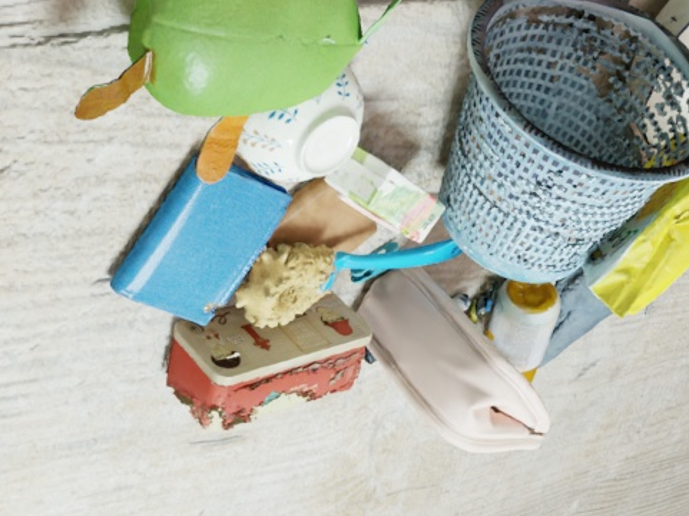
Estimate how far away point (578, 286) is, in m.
1.364
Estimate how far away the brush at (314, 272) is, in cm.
115.9
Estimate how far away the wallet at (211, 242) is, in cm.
104.7
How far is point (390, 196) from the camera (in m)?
1.091
